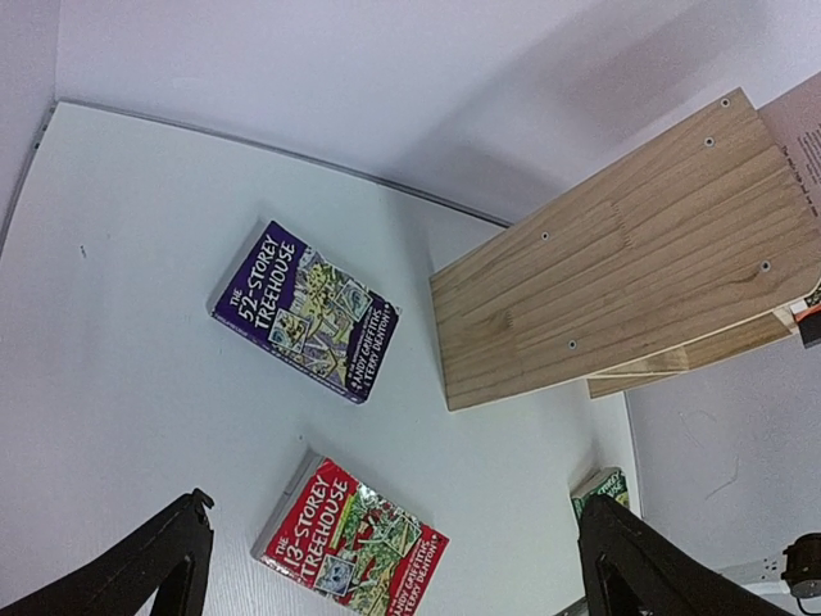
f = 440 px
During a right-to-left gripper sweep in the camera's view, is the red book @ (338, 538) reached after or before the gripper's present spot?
after
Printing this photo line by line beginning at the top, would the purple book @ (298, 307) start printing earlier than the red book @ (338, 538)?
yes
